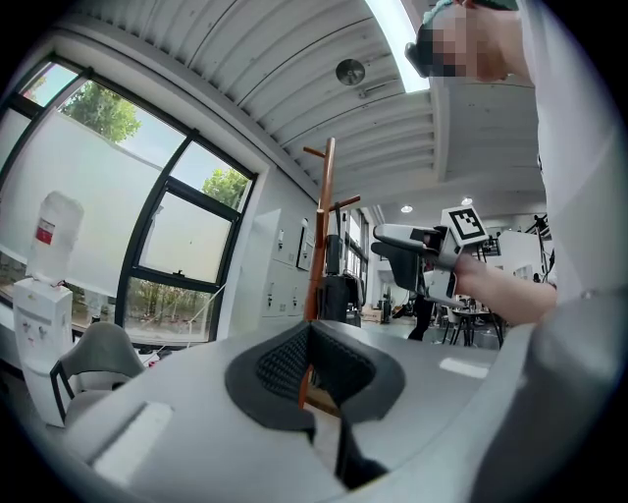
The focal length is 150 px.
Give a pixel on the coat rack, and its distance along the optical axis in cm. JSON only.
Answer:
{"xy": [321, 231], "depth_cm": 31.6}

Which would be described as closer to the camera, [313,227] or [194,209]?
[194,209]

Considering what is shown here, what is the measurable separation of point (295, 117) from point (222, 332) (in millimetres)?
2487

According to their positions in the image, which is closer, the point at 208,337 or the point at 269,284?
the point at 269,284

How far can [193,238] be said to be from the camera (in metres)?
1.26

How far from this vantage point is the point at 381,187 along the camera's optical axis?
7.226ft

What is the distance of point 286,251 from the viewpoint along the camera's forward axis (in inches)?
50.97

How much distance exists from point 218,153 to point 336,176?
1768 mm

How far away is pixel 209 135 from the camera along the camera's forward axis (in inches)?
48.00

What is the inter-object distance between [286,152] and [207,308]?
2256 millimetres

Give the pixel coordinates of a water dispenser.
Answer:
(44,294)

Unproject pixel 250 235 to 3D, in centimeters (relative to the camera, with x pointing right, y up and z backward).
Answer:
(-63.9, 15.8, -143.3)

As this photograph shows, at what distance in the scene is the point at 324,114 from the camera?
1.29 meters

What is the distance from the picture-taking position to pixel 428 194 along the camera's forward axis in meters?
1.87

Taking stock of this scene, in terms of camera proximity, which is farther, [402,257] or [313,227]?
[313,227]

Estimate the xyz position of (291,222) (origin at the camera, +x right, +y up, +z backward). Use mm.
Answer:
(-205, 268, -1373)

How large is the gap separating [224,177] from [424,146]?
2582 millimetres

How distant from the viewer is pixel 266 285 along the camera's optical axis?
109.5 cm

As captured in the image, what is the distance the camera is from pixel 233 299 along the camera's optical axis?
130.2cm
